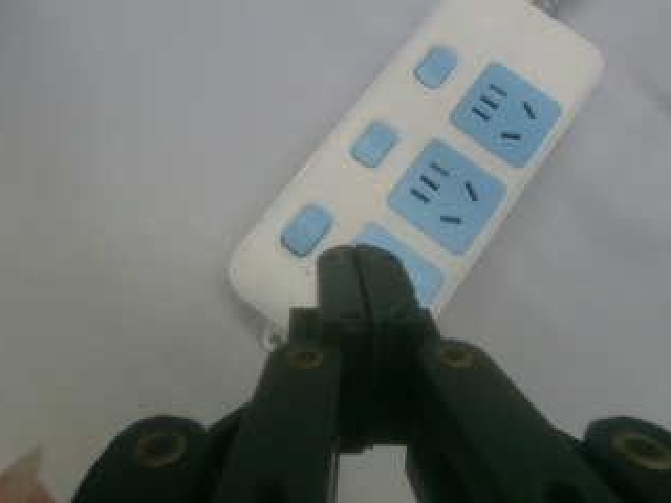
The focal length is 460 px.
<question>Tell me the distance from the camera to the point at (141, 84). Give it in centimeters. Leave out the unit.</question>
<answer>20.0</answer>
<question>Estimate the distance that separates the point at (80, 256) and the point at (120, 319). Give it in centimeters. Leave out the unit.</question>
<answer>3.2</answer>
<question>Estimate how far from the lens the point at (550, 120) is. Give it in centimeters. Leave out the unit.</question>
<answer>18.1</answer>
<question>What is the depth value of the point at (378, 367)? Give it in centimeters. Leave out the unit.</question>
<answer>8.2</answer>
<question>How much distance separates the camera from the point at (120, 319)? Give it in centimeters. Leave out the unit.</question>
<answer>17.9</answer>
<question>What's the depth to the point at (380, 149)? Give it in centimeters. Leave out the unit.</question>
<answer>17.3</answer>
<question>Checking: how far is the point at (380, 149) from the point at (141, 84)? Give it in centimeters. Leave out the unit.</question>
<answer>11.3</answer>
